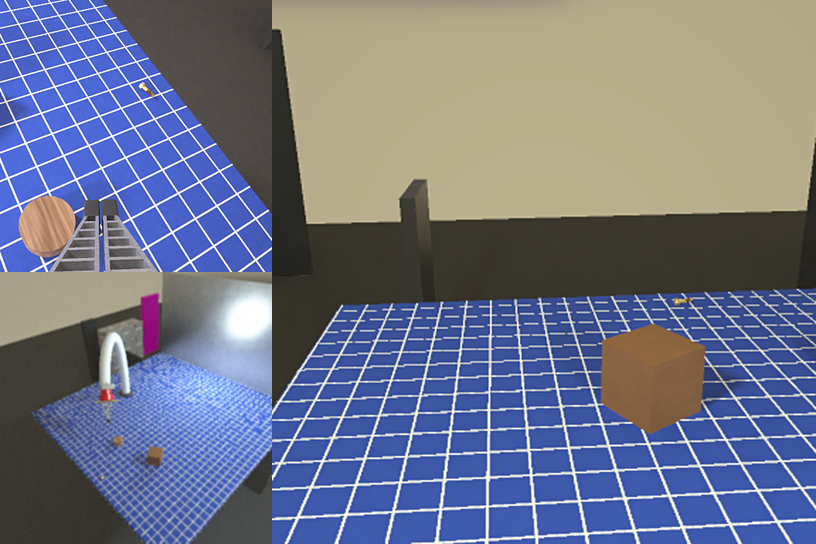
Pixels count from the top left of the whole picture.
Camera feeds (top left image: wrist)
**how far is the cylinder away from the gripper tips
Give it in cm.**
10.5 cm

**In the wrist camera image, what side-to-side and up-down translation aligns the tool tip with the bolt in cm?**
6.0 cm to the right and 5.6 cm up

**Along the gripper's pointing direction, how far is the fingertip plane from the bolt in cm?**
22.8 cm

